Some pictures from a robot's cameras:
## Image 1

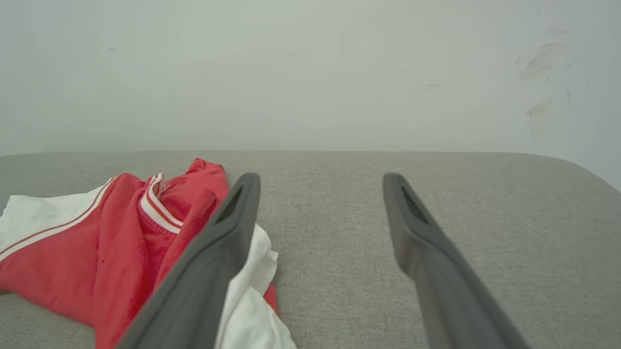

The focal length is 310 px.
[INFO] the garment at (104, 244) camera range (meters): 0.276
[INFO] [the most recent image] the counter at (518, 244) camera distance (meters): 0.287
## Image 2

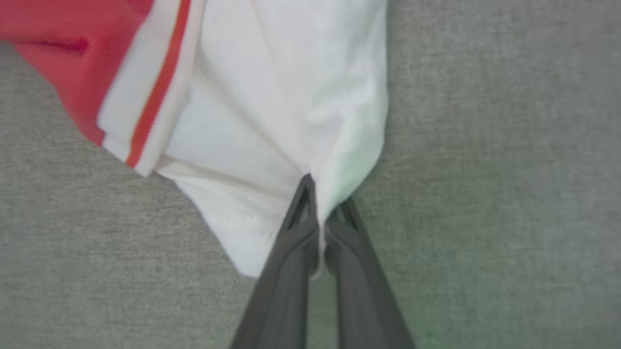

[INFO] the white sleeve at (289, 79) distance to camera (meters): 0.101
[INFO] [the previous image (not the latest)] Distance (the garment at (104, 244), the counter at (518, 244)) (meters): 0.379
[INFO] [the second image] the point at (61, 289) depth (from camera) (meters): 0.112
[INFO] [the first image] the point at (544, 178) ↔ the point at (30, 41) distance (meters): 0.989
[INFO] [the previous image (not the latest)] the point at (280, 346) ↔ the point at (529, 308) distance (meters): 0.189
